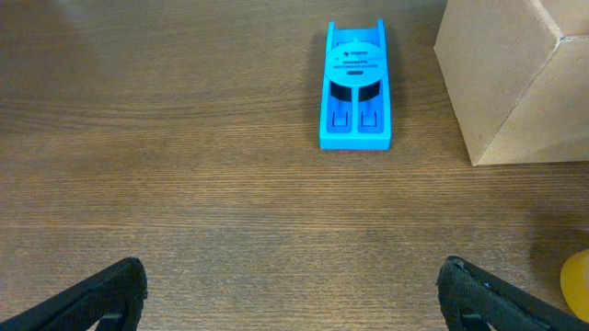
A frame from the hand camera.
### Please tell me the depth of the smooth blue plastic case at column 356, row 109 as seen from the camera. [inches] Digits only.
9.0

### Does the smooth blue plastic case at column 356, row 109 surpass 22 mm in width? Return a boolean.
True

